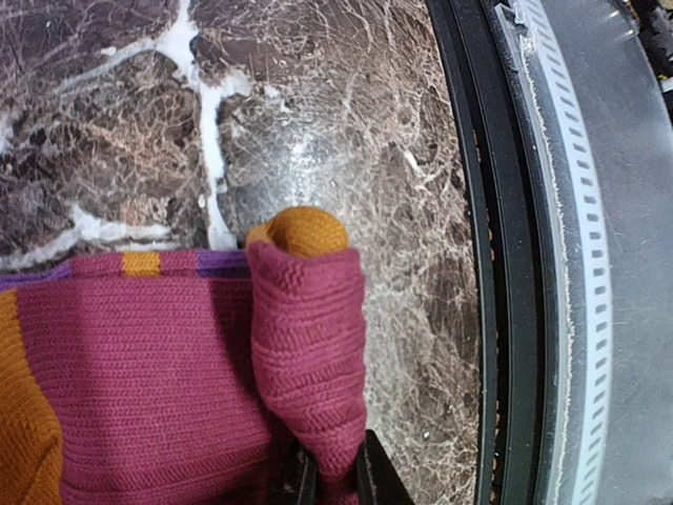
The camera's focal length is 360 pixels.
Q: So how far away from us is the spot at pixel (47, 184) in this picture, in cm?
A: That's 8.1 centimeters.
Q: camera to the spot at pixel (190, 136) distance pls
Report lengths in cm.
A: About 9.9 centimeters.
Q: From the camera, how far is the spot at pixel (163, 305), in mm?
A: Estimated at 78 millimeters.
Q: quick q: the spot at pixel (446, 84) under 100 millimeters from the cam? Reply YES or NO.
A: NO
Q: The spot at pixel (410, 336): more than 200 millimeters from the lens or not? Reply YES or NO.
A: NO
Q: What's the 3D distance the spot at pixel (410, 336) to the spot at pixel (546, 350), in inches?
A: The distance is about 3.4 inches.
